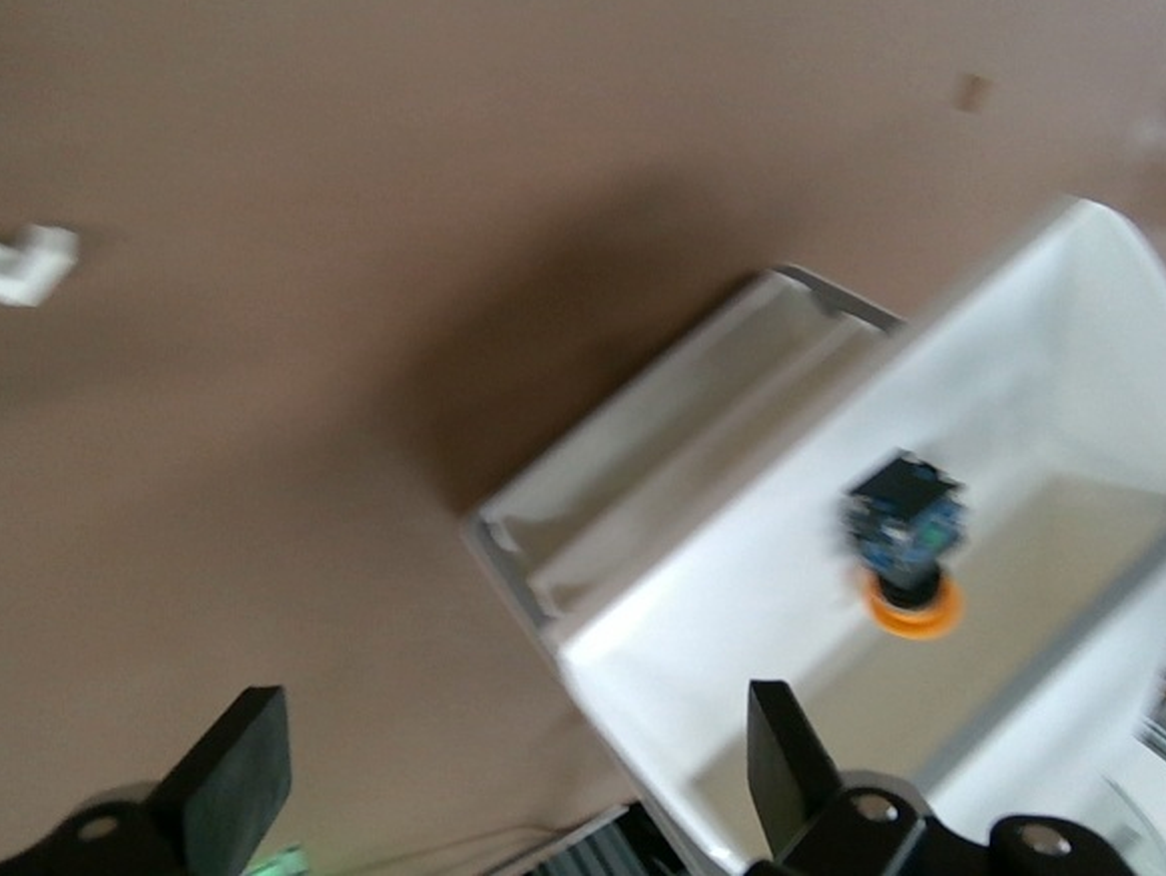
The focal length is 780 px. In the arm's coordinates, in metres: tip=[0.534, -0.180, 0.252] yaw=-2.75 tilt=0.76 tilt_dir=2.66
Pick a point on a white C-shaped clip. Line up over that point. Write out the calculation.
White C-shaped clip: at (15, 275)
Spot straight below the gripper: (237, 255)
Gap right in the picture ~ -0.079 m
Gap up in the picture ~ 0.022 m (measured parallel to the ground, though from here the point appears below the landing spot)
Picture right, in the arm's axes = (cos(yaw), sin(yaw)) = (cos(-2.75), sin(-2.75)) = (-0.924, -0.382)
Picture up, in the arm's axes = (-sin(yaw), cos(yaw)) = (0.382, -0.924)
Move = gap right * picture right + gap up * picture up = -0.079 * (-0.924, -0.382) + 0.022 * (0.382, -0.924) = (0.081, 0.010) m
New position = tip + move = (0.534, -0.180) + (0.081, 0.010) = (0.615, -0.170) m
Distance to move = sqrt(0.081**2 + 0.010**2) = 0.082 m
Lined up before moving (within 0.02 m)? 0.082 >= 0.02, so no
